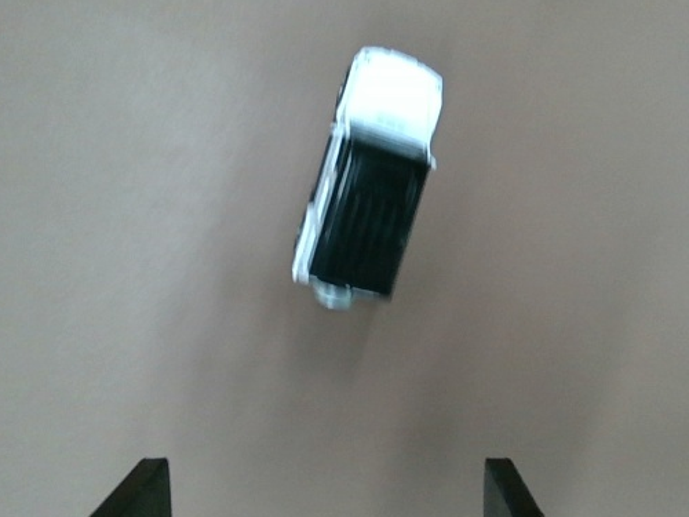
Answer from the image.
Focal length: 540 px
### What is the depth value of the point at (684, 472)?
That's 0.355 m.

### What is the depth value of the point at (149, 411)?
That's 0.290 m.

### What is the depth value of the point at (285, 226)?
That's 0.292 m.

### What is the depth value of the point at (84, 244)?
That's 0.276 m.

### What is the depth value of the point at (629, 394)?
That's 0.341 m.

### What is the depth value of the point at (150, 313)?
That's 0.285 m.

